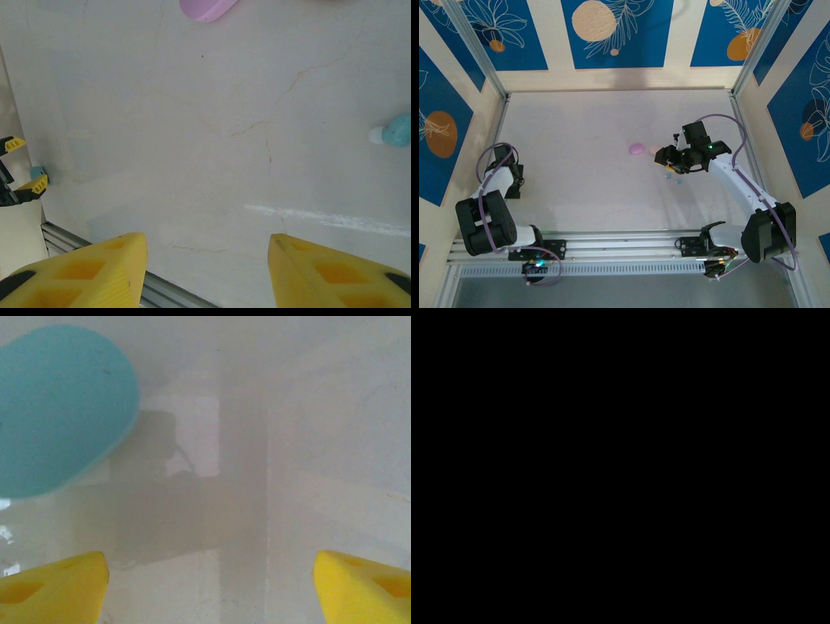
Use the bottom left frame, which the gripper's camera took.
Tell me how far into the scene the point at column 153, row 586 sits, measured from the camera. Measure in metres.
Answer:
That's 0.118 m.
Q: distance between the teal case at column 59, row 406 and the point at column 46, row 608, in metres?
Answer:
That's roughly 0.066 m.
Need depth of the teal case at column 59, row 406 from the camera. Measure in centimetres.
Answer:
I'd say 9.1 cm.
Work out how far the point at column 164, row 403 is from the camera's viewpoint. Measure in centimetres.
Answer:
Approximately 10.9 cm.
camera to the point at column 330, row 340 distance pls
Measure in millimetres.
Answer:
It's 126 mm away.
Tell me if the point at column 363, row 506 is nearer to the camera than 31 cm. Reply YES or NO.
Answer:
YES
